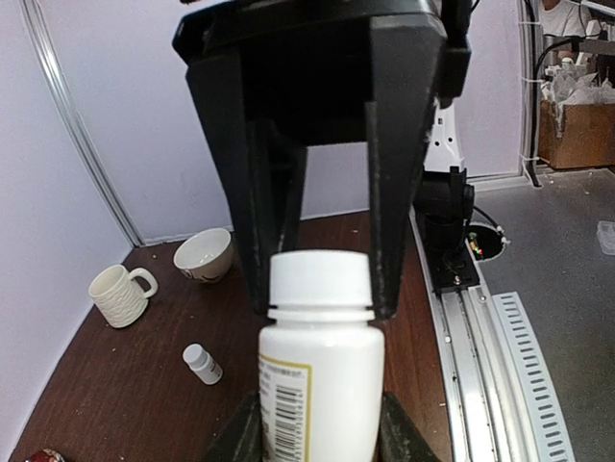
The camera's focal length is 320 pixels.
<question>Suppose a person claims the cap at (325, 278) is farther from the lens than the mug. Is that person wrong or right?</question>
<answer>wrong</answer>
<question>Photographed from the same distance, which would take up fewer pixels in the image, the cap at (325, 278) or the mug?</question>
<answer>the cap</answer>
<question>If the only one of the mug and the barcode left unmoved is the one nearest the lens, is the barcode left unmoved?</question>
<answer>yes</answer>
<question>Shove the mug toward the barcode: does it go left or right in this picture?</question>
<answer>right</answer>
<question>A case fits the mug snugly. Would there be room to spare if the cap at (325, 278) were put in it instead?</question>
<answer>yes</answer>
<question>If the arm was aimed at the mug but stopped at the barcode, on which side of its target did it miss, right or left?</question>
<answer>right</answer>
